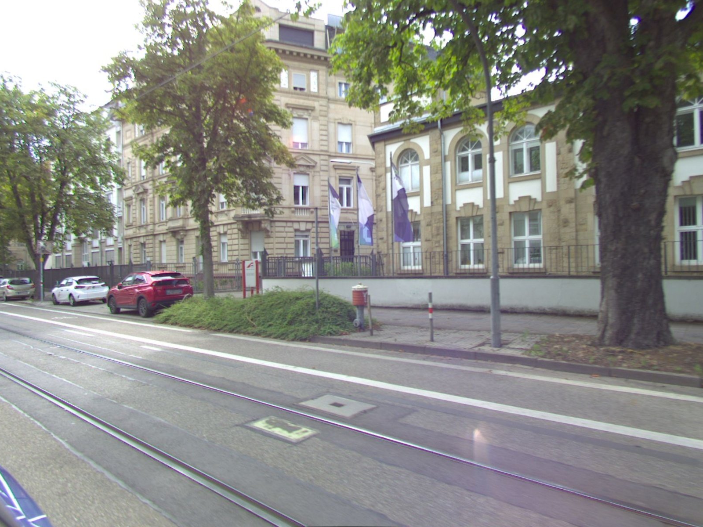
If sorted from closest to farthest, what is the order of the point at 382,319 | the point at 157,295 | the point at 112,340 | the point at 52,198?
1. the point at 112,340
2. the point at 382,319
3. the point at 157,295
4. the point at 52,198

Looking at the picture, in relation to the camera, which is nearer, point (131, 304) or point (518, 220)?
point (131, 304)

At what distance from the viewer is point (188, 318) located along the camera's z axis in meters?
13.6

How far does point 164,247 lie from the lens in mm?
37233

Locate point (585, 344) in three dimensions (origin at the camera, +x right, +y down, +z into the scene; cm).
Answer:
(373, 127, 701)

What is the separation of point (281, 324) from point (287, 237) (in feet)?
63.3

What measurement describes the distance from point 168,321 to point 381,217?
11.6m

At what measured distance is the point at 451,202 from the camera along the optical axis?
64.8 feet

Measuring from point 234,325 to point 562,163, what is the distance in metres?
13.3

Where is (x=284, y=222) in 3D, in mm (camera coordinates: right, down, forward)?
(-4537, -2692, 29699)

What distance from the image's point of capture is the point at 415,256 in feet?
69.9

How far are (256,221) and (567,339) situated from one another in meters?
23.4

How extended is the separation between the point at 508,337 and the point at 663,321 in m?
2.45

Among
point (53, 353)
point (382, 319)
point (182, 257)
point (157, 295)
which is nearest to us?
point (53, 353)

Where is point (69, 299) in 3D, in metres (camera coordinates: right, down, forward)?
(-14.20, 1.77, 22.04)

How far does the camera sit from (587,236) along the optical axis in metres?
16.2

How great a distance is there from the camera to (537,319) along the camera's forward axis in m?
10.7

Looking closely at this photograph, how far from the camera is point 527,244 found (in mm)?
17874

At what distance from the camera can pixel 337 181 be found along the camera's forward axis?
31.4 m

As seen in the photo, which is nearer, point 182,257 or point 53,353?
point 53,353

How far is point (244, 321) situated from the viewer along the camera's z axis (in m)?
12.0

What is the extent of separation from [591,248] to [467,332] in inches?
370
